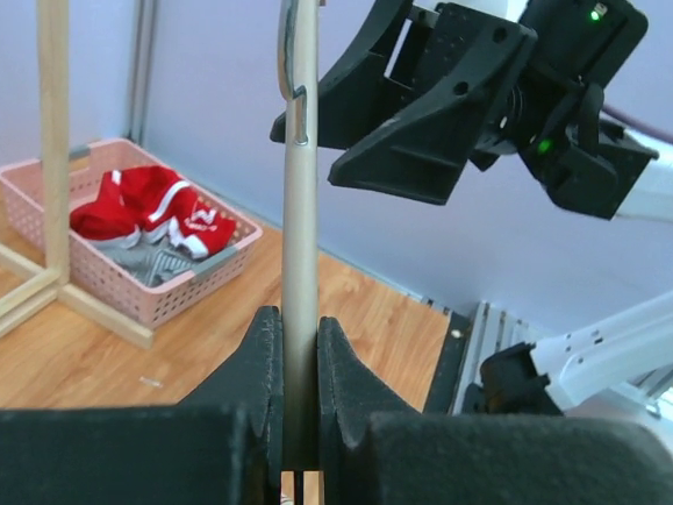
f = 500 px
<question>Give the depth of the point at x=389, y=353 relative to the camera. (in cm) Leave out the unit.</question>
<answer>71</answer>
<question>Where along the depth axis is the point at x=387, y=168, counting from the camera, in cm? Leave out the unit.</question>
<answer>27</answer>
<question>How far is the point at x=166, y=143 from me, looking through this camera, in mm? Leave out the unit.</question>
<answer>972</answer>
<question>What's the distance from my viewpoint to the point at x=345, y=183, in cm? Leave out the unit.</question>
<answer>25</answer>
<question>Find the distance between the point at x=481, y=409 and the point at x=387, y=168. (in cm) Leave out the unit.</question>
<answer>49</answer>
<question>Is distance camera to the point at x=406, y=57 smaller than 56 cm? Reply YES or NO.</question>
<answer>YES</answer>
